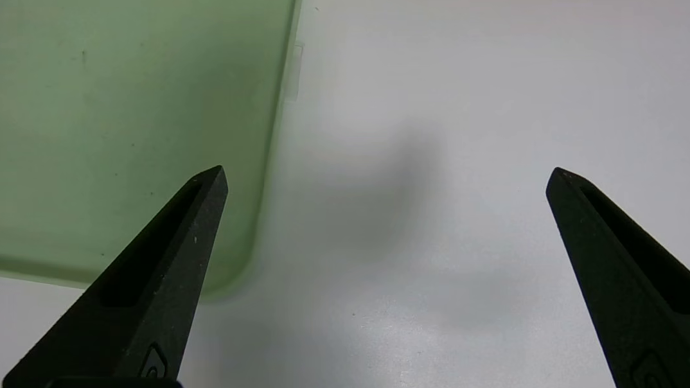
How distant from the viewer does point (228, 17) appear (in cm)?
23.0

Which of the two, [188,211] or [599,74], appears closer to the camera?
[188,211]

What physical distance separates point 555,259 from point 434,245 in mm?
65

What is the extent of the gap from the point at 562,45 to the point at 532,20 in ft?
0.075

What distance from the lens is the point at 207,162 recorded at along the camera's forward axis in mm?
217

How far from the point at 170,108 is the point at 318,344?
0.471ft

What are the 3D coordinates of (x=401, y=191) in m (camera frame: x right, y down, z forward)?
(0.030, -0.001, 0.221)

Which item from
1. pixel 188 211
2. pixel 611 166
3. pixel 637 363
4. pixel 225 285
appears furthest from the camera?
pixel 611 166

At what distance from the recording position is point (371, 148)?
224mm

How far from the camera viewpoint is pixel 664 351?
0.246 ft

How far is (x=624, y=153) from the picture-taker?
0.757 ft

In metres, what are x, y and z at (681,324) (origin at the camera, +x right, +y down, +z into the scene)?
(0.060, 0.023, 0.073)

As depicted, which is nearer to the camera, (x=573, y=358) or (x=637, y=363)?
(x=637, y=363)

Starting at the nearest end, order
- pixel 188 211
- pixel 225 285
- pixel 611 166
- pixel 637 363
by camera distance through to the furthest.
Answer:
pixel 637 363, pixel 188 211, pixel 225 285, pixel 611 166

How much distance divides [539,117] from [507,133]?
0.021m

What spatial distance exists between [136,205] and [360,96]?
12.9 cm

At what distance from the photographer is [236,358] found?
204mm

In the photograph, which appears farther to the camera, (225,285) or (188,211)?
(225,285)

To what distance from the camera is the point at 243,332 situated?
0.206m

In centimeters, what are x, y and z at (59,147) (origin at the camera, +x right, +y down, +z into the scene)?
(-14.6, -2.4, 21.4)

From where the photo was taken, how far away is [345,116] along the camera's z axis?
22.6 cm

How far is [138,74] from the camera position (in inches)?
8.76

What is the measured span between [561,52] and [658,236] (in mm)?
115
